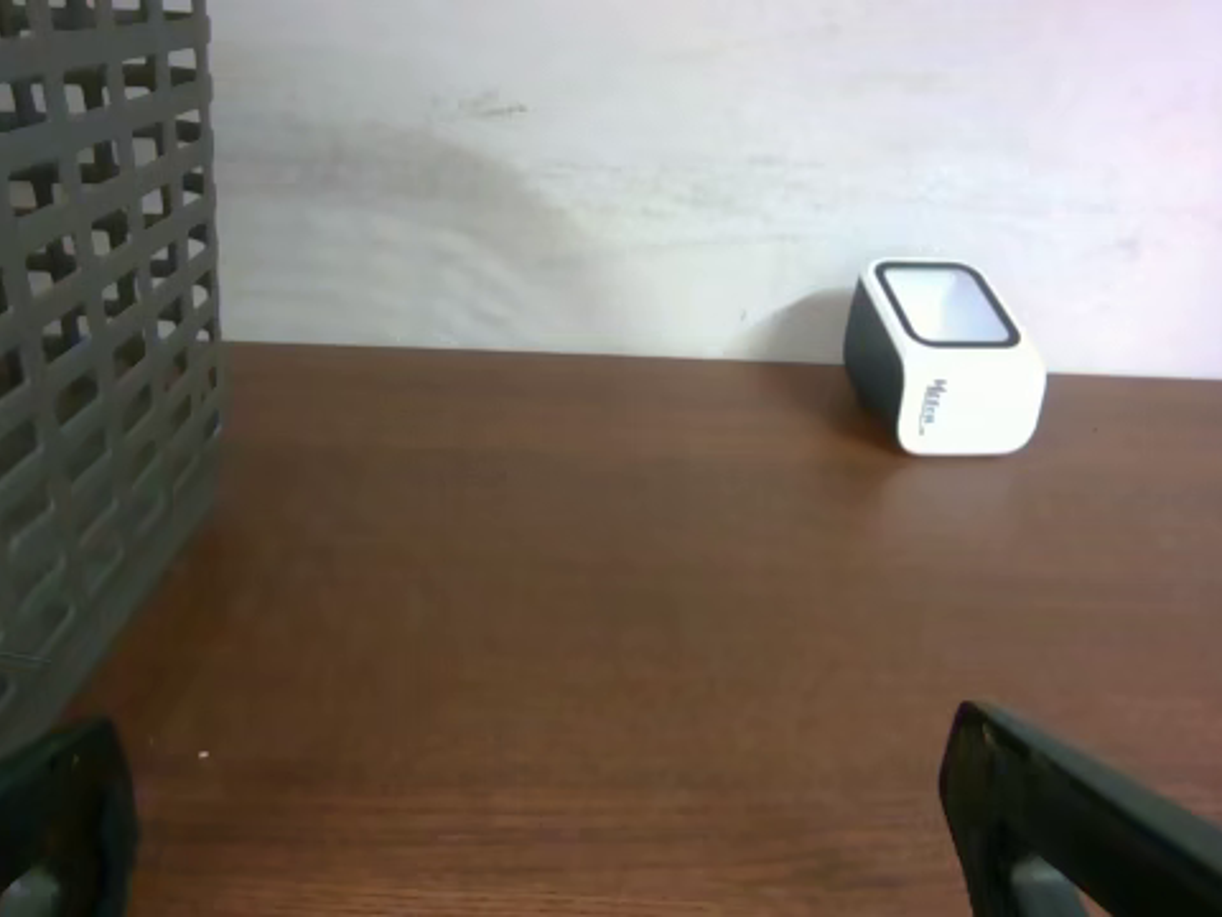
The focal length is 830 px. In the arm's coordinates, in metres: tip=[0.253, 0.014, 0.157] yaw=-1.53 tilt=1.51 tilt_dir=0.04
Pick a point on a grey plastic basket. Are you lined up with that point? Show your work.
Grey plastic basket: pixel (6, 459)
Going straight down, the gripper lands: below the image
Error right in the image ≈ -0.164 m
Error up in the image ≈ 0.155 m
Image right, in the arm's axes = (cos(yaw), sin(yaw)) = (cos(-1.53), sin(-1.53)) = (0.041, -0.999)
Image up, in the arm's axes = (-sin(yaw), cos(yaw)) = (0.999, 0.041)
Move = error right × image right + error up × image up = -0.164 × (0.041, -0.999) + 0.155 × (0.999, 0.041) = (0.148, 0.170) m
Goal = tip + move = (0.253, 0.014) + (0.148, 0.170) = (0.401, 0.184) m
Distance to move = √(0.148² + 0.170²) = 0.225 m
Lined up (within 0.02 m)? 0.225 ≥ 0.02, so no
